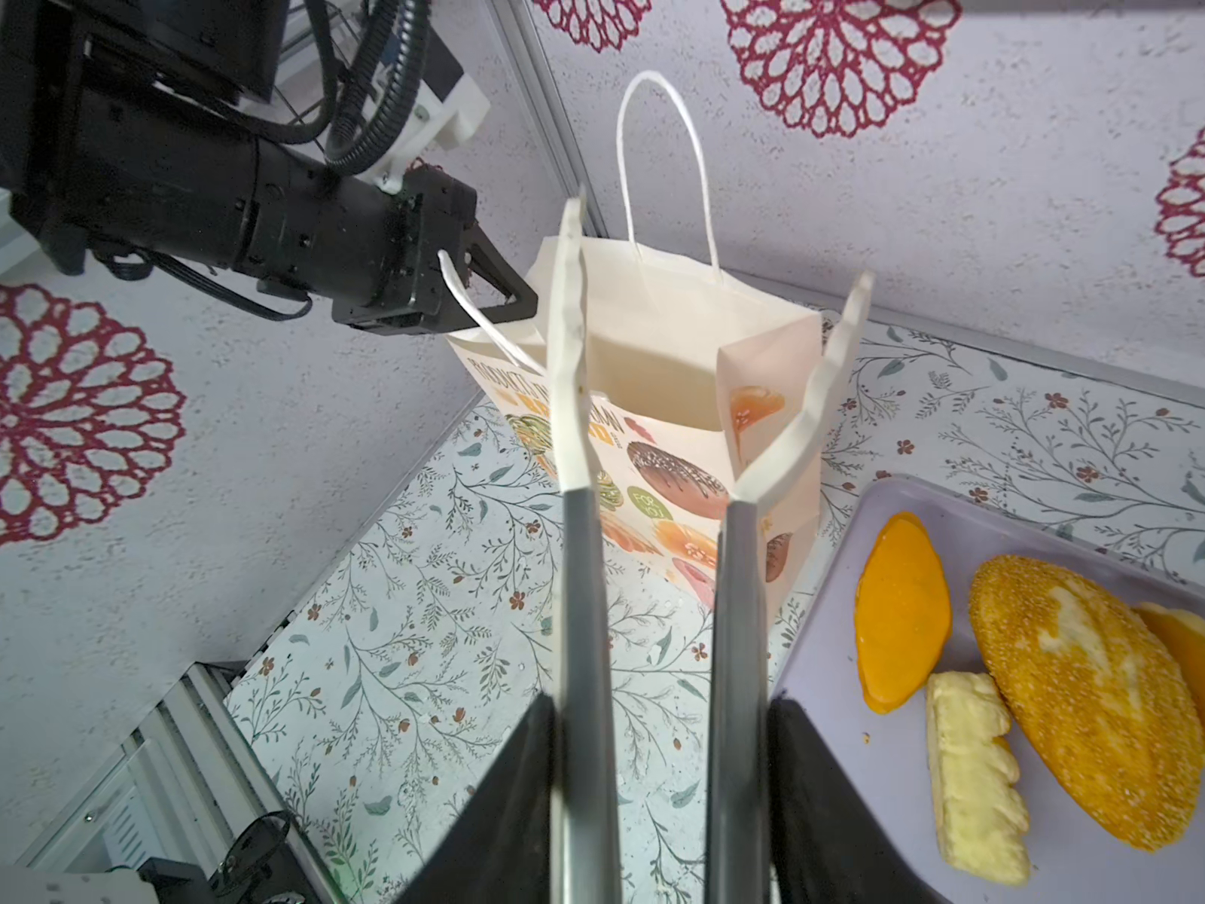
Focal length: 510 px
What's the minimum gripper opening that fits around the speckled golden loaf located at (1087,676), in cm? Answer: 9.5 centimetres.
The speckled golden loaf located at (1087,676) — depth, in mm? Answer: 308 millimetres.
